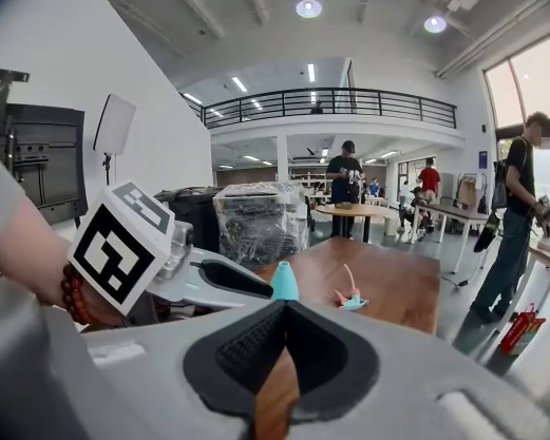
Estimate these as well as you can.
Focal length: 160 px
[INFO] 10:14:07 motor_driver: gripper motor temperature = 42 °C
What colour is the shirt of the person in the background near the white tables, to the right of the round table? The shirt is red.
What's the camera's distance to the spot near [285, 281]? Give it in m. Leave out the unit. 0.36
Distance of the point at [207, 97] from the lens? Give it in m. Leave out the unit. 4.49
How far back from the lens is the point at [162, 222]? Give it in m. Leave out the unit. 0.12
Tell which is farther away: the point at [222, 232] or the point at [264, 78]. point at [264, 78]
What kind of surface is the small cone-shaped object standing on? A brown wooden tabletop
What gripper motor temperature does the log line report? 42 °C
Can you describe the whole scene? A gripper is held over a table in a large, bright indoor space with white walls and a railed upper level. An arm wearing a beaded bracelet is at the left, beside a cube with black-and-white markers. Several people are standing around tables further back.
